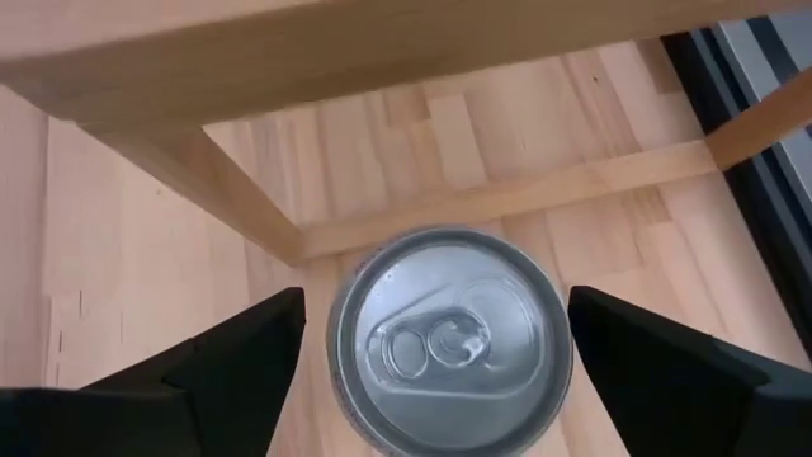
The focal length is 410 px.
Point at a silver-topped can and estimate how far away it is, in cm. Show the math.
Pixel: (449, 343)
Endpoints: (327, 340), (571, 343)
Span in pixels = √((571 - 327)² + (343 - 340)²) = 244 px
True span ≈ 5.9 cm
Distance = focal length · true span / span in pixels = 410 · 5.9 / 244 = 9.9 cm
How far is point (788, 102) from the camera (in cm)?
18.0
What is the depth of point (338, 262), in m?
0.221
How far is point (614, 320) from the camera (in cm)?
8.7
